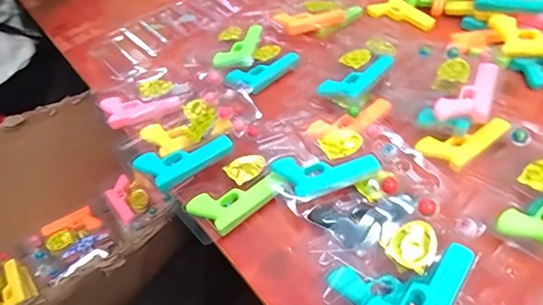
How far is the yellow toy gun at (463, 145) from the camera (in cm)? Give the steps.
Endpoints: (415, 149), (510, 123)
Real size ~ 12.7 cm
Size in pixels = sqrt((510 - 415)**2 + (149 - 123)**2) = 98 px
Focal length ~ 390 px
Distance = focal length * real size / size in pixels = 390 * 12.7 / 98 = 50.5 cm
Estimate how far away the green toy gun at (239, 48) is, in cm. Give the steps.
Endpoints: (214, 66), (263, 28)
Real size ~ 10.3 cm
Size in pixels = sqrt((263 - 214)**2 + (66 - 28)**2) = 62 px
Distance = focal length * real size / size in pixels = 390 * 10.3 / 62 = 64.8 cm
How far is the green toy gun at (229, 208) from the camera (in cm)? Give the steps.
Endpoints: (216, 230), (282, 178)
Real size ~ 10.1 cm
Size in pixels = sqrt((282 - 216)**2 + (230 - 178)**2) = 84 px
Distance = focal length * real size / size in pixels = 390 * 10.1 / 84 = 46.9 cm
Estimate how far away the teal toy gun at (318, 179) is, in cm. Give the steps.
Endpoints: (270, 169), (380, 166)
Real size ~ 13.1 cm
Size in pixels = sqrt((380 - 270)**2 + (169 - 166)**2) = 110 px
Distance = focal length * real size / size in pixels = 390 * 13.1 / 110 = 46.4 cm
